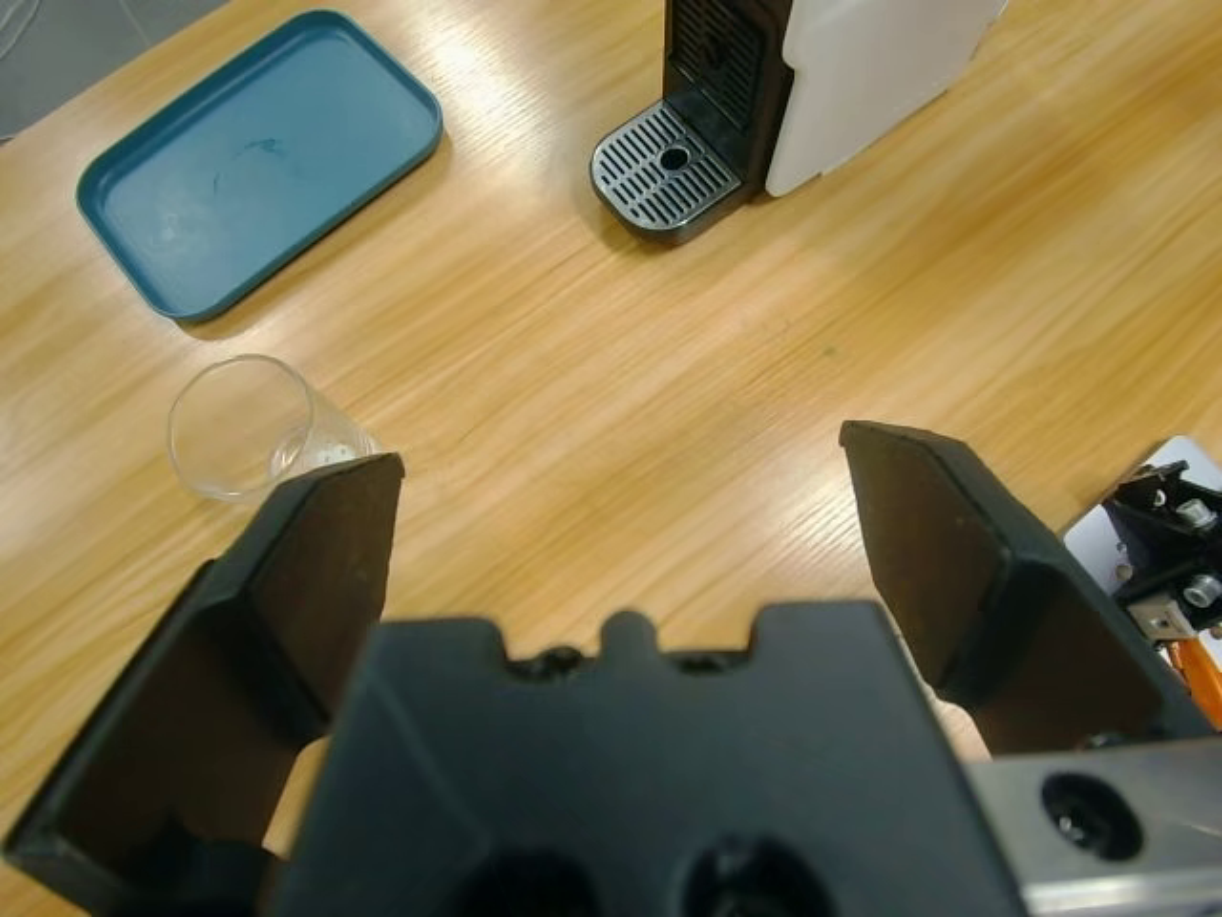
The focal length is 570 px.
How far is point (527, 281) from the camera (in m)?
0.378
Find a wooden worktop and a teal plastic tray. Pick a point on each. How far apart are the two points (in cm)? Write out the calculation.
Wooden worktop: pixel (631, 402), depth ≈ 35.8 cm
Teal plastic tray: pixel (260, 157), depth ≈ 40.1 cm
Difference across the image ≈ 32.1 cm
Depth difference = 40.1 - 35.8 = 4.3 cm
Total distance = sqrt(difference across the image^2 + depth difference^2) = sqrt(32.1^2 + 4.3^2) = 32.4 cm
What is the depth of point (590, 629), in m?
0.329
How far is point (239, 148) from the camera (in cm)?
40.4
